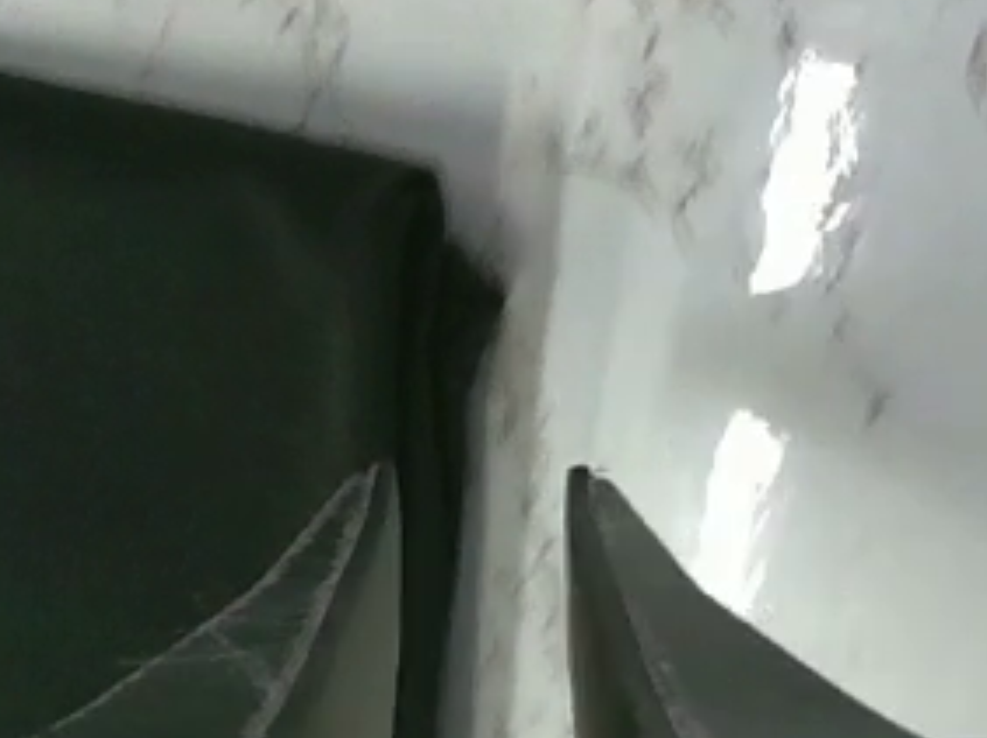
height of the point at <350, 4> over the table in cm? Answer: Its height is 0 cm.
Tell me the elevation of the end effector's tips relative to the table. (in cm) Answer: The tips are 3 cm up.
